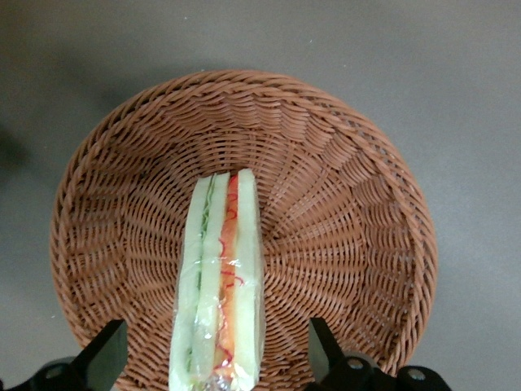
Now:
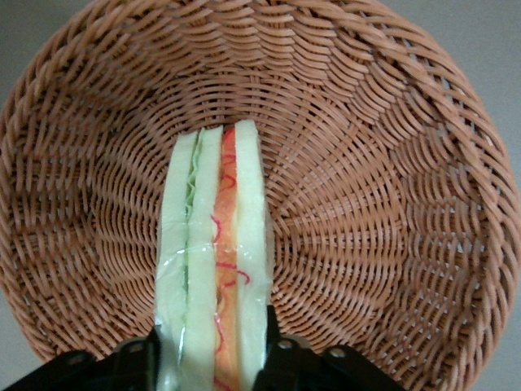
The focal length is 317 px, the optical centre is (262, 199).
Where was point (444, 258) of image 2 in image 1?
[390, 266]
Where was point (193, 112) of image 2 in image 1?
[206, 161]
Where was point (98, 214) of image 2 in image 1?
[130, 237]
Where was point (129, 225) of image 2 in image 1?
[155, 245]
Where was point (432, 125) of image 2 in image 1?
[376, 175]
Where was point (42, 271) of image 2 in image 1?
[87, 283]
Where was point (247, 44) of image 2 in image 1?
[247, 116]
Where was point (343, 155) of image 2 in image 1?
[318, 192]
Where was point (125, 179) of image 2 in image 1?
[152, 210]
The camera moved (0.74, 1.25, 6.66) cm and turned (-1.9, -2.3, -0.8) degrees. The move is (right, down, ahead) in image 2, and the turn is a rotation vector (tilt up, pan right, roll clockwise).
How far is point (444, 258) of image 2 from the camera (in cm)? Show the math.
Match in image 1: (390, 266)
Lens distortion: small
Corrected for the turn = (390, 266) rotated by (1.9, 2.3, 0.8) degrees = (403, 258)
Disparity in x = 403 - 444 = -41 px
Pixels from centre = 403 - 262 = 141 px
Depth = (focal length * move right - pixels from centre * move ahead) / disparity = (317 * 0.74 - 141 * 6.66) / (-41) = (234.58 - 939.06) / (-41) = -704.48 / (-41) = 17.2 cm
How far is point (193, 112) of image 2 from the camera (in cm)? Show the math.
Match in image 1: (206, 161)
Lens distortion: small
Corrected for the turn = (206, 161) rotated by (1.9, 2.3, 0.8) degrees = (219, 150)
Disparity in y = 150 - 112 = 38 px
Pixels from centre = 150 - 199 = -49 px
Depth = (focal length * move down - pixels from centre * move ahead) / disparity = (317 * 1.25 - (-49) * 6.66) / 38 = (396.25 - (-326.34)) / 38 = 722.59 / 38 = 19.0 cm
